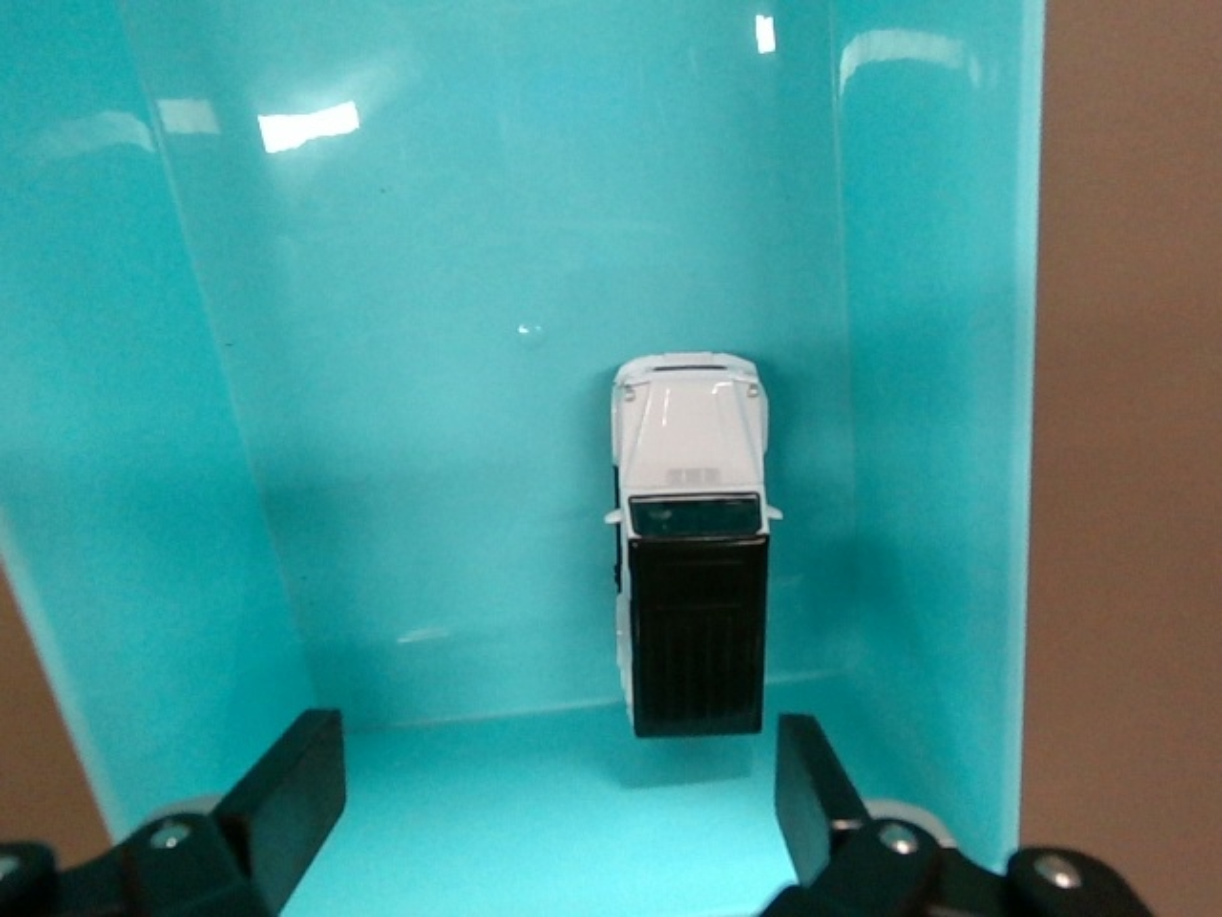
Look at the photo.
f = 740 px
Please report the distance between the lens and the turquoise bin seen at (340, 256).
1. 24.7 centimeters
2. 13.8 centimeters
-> 1
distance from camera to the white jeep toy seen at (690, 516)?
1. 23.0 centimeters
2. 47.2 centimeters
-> 1
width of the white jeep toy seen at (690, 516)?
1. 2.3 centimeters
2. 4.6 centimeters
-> 2
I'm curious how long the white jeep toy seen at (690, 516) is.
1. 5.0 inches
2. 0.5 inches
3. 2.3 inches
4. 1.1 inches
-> 1
